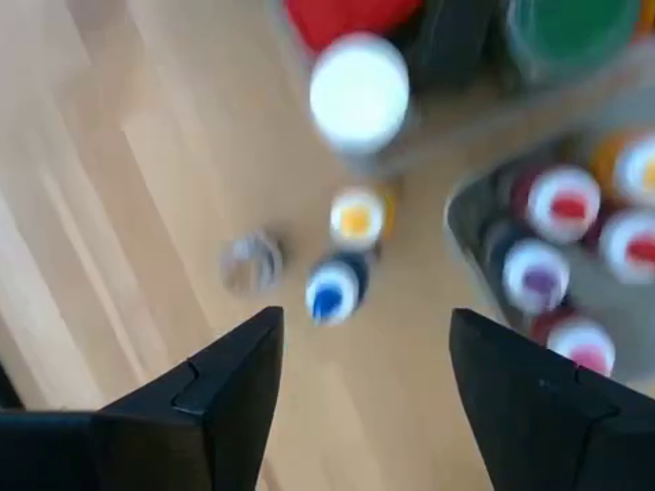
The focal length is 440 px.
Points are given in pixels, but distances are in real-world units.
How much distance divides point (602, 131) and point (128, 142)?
1.099 feet

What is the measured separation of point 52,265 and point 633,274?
0.43m

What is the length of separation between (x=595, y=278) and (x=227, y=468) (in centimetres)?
29.9

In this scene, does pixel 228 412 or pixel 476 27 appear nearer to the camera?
pixel 228 412

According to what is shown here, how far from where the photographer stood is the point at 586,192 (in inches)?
7.55

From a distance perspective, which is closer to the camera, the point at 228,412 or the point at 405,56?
the point at 228,412

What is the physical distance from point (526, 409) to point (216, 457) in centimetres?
5.0

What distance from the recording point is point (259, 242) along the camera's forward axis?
29.9 cm

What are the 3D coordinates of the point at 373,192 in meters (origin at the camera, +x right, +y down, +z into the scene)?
(0.023, -0.026, 0.224)

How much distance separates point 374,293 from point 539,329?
0.416 ft

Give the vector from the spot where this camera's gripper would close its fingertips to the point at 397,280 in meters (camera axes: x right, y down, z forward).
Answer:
(0.042, 0.006, 0.216)

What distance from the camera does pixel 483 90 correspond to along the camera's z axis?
284 millimetres

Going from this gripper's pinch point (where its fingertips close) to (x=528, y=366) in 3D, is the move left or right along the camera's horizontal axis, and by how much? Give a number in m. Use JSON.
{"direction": "right", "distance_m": 0.025}

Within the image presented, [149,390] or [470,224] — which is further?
[470,224]

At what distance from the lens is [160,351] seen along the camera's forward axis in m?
0.38

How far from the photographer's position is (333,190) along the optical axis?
32.0 cm

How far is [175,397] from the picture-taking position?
0.203 ft

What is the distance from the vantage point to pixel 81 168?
36.0cm

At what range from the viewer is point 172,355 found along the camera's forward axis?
0.38 m

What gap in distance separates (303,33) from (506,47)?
0.322 ft

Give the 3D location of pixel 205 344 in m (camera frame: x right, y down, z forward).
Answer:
(-0.104, 0.084, 0.372)

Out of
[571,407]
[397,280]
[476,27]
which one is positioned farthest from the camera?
[397,280]

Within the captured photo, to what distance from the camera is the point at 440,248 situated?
314mm

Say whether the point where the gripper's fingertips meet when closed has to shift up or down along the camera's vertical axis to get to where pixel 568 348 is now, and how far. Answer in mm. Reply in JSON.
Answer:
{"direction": "down", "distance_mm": 29}

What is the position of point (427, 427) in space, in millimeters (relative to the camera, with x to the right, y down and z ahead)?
(79, 144, 346)

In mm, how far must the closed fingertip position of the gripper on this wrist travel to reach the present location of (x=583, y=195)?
138

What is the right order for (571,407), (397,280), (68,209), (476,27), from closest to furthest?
(571,407) < (476,27) < (397,280) < (68,209)
